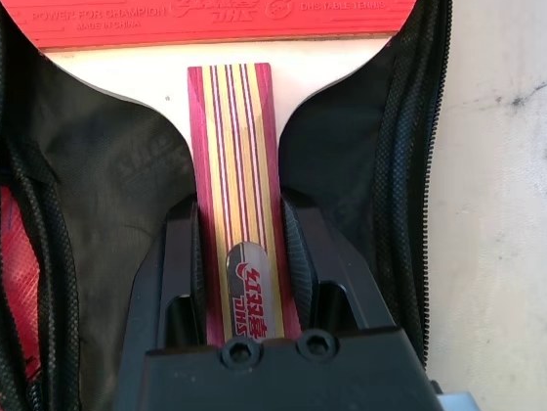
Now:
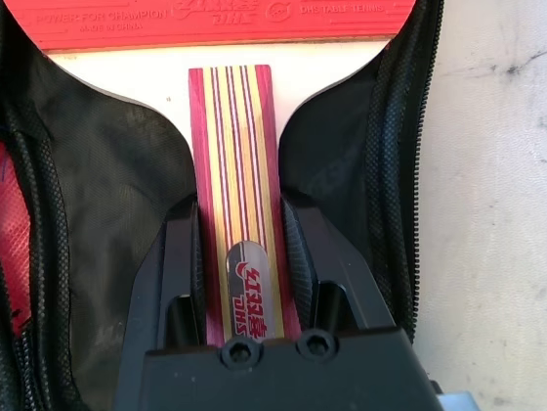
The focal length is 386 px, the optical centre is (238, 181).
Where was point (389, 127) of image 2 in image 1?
[397, 164]
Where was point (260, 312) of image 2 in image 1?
moved
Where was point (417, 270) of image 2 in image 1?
[427, 308]
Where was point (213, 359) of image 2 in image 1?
on the gripper
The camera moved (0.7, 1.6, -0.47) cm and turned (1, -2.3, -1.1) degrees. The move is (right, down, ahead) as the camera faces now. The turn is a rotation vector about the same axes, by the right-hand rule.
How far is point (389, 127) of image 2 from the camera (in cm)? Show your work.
In image 1: (397, 164)
Lens distortion: small
Without the rotation = (397, 164) rotated by (-1, 2.3, 1.1) degrees = (416, 174)
Parallax in y = 174 - 127 = 47 px
Pixels from centre = 174 - 181 = -7 px
Depth = (focal length · move down - pixels from centre · move ahead) / parallax = (386 · 1.6 - (-7) · (-0.47)) / 47 = (617.6 - 3.29) / 47 = 614.31 / 47 = 13.1 cm
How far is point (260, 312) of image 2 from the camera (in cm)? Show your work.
In image 1: it moved, so can't triangulate
Estimated depth ≈ 10.6 cm
